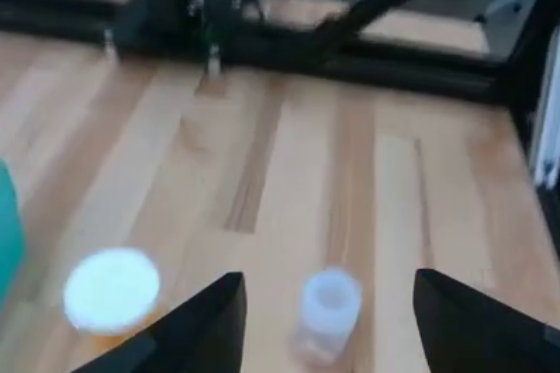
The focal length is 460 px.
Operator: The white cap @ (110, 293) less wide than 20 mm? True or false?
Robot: false
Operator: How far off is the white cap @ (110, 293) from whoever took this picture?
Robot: about 218 mm
